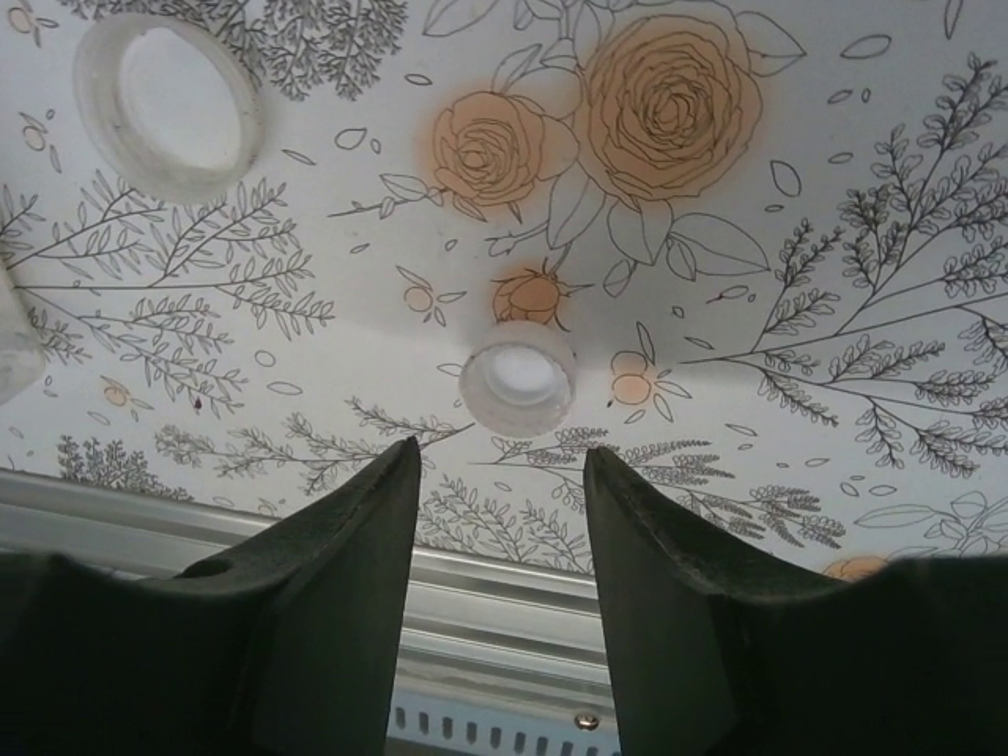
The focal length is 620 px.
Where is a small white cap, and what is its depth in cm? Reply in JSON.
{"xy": [515, 381], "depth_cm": 17.1}
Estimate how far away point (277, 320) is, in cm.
18.1
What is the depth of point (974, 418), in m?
0.16
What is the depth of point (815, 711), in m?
0.04
